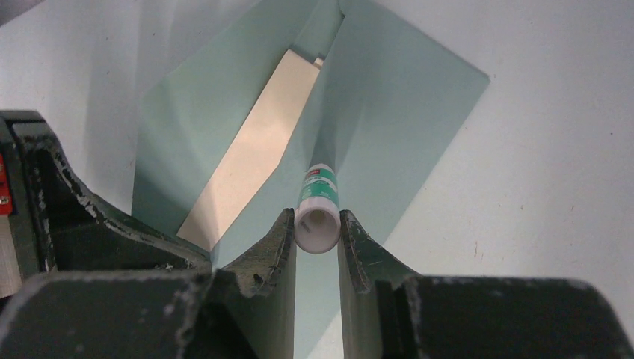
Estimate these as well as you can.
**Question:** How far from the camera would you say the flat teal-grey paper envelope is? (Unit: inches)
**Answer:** approx. 7.3 in

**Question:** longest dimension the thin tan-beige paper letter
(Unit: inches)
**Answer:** approx. 5.1 in

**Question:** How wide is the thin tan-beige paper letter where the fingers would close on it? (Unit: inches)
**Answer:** approx. 1.2 in

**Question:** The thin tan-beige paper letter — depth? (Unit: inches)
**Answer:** approx. 7.6 in

